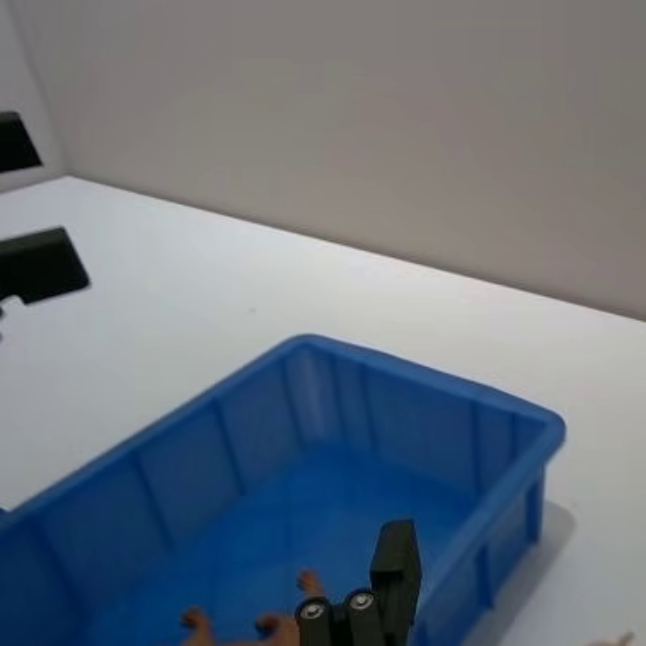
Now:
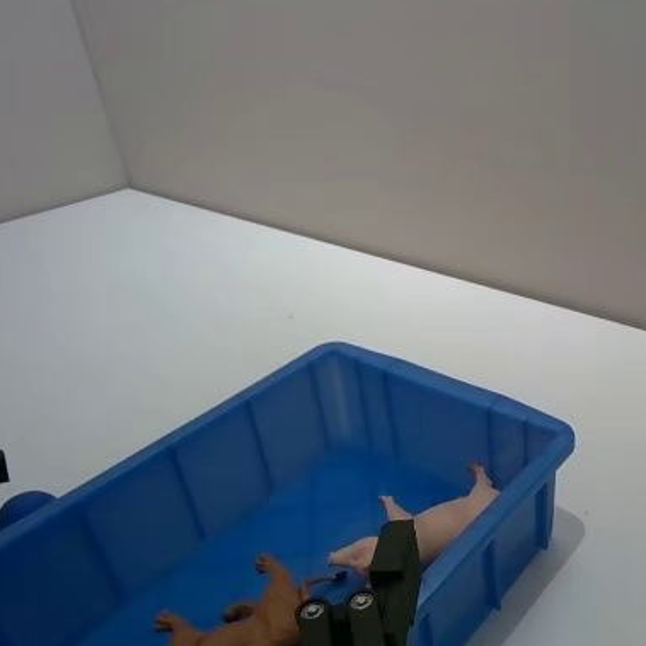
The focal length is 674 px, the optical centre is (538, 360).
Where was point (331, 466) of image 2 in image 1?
[306, 465]
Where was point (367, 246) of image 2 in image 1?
[333, 235]
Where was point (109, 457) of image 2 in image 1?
[63, 462]
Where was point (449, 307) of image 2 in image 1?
[422, 297]
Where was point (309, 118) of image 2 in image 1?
[269, 101]
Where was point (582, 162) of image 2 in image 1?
[558, 145]
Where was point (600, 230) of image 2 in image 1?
[578, 216]
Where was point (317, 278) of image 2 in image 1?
[282, 269]
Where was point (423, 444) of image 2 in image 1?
[404, 439]
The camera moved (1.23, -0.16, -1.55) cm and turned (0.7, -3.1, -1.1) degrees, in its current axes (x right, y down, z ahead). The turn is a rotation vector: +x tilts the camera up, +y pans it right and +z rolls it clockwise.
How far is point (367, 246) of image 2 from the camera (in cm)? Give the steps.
Match in image 1: (333, 235)
Lens distortion: small
Without the rotation = (333, 235) rotated by (-0.7, 3.1, 1.1) degrees = (375, 242)
Disparity in x = 375 - 367 = 8 px, too small to triangulate
Depth ~ 70.3 cm
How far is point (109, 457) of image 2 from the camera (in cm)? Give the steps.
Match in image 1: (63, 462)
Lens distortion: small
Without the rotation = (63, 462) rotated by (-0.7, 3.1, 1.1) degrees = (113, 458)
Disparity in x = 113 - 109 = 4 px, too small to triangulate
Depth ~ 44.0 cm
